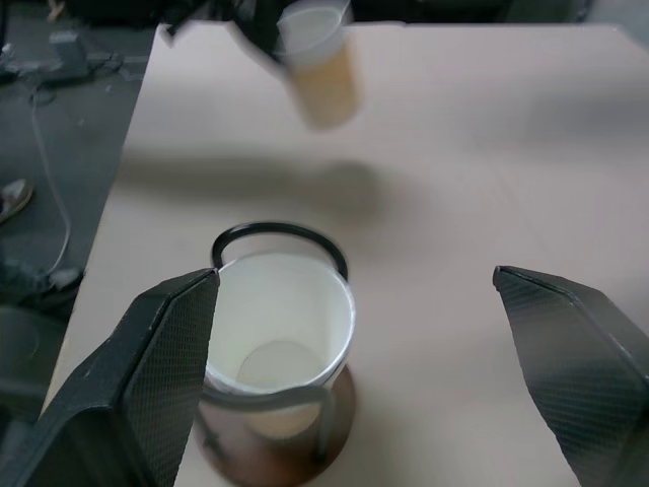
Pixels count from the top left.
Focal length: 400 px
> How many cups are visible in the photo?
There are two cups visible.
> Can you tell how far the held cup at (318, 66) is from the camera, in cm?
It's about 31.9 centimetres away.
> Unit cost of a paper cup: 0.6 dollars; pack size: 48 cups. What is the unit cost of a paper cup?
The unit cost of a paper cup is 0.6 dollars.
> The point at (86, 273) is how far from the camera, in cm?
About 31.7 centimetres.
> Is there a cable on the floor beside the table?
Yes, there is a cable on the floor beside the table.
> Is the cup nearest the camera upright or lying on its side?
The cup nearest the camera is upright.
